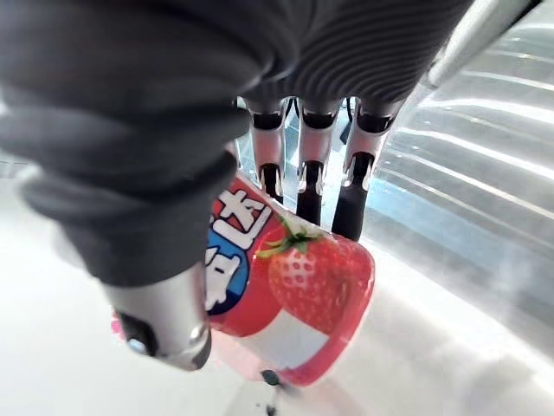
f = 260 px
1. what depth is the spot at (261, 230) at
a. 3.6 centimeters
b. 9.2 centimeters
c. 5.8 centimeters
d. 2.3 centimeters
b
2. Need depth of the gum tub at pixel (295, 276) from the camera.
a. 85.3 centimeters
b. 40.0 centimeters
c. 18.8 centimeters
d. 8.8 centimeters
d
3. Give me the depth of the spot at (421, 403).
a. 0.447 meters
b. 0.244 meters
b
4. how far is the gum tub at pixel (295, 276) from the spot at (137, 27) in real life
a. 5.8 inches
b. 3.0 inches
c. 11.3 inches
b
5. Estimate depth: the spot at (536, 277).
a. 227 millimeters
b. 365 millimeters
a
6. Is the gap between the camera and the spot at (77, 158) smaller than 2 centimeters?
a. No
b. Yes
a
